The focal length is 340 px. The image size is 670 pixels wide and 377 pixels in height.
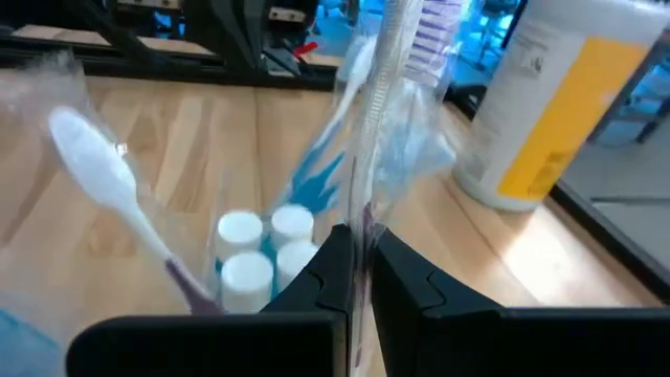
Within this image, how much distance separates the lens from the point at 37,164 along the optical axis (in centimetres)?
31.4

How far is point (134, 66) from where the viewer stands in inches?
18.68

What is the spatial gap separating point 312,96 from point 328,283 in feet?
1.605

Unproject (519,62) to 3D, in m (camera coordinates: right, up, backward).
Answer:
(0.174, 0.114, -0.315)

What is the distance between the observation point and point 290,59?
1.752ft

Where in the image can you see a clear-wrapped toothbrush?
(389,94)

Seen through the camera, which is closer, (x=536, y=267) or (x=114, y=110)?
(x=536, y=267)

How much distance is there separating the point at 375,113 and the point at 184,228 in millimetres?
230

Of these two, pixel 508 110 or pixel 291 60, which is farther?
pixel 291 60

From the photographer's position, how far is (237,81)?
514mm

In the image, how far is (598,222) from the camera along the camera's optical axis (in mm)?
365

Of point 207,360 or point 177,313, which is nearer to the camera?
point 207,360

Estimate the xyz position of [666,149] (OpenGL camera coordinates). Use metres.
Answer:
(2.804, 0.301, -2.844)

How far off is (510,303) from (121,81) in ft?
1.765

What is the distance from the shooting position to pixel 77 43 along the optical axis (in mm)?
497

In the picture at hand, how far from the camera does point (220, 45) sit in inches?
11.23

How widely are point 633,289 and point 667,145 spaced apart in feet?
12.202

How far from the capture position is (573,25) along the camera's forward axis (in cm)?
27.3
